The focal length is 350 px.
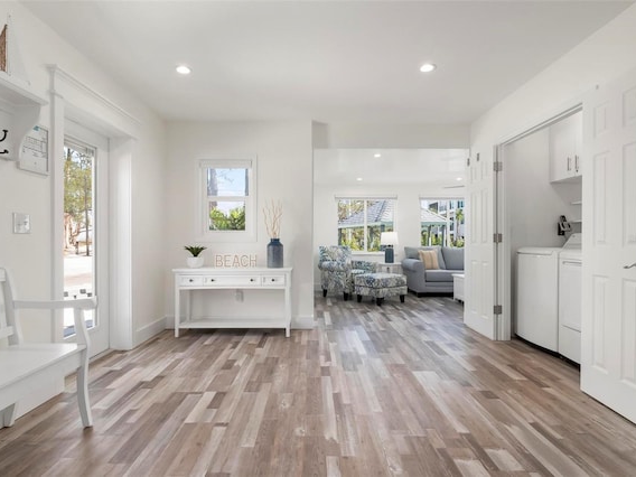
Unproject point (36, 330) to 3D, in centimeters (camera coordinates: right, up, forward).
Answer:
(-178, -58, 214)

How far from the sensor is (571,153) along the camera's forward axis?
11.5 ft

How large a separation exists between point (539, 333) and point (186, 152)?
4206 mm

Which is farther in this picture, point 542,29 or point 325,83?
point 325,83

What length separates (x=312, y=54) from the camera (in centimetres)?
260

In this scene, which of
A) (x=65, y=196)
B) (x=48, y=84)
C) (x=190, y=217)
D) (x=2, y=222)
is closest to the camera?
(x=2, y=222)

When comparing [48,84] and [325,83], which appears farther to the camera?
[325,83]

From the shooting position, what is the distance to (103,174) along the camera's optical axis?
10.6ft

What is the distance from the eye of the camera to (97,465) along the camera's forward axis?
1.54 m

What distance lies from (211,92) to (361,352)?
2837 mm

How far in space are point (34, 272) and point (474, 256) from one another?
405cm

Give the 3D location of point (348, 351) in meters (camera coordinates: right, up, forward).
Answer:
(0.29, -1.06, 3.27)

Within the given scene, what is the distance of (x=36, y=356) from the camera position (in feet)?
5.46

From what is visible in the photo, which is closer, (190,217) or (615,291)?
(615,291)

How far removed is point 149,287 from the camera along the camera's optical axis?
3650 mm

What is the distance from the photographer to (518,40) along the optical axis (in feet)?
8.11

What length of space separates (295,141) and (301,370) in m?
2.58

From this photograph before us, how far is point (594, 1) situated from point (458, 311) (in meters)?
3.98

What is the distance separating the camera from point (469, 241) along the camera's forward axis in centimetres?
413

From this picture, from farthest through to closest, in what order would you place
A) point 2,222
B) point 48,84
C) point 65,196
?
point 65,196
point 48,84
point 2,222

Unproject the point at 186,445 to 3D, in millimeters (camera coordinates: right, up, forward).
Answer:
(-657, -1030, 1708)

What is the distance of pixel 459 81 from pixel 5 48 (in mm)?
3198

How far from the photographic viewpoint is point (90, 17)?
7.08ft
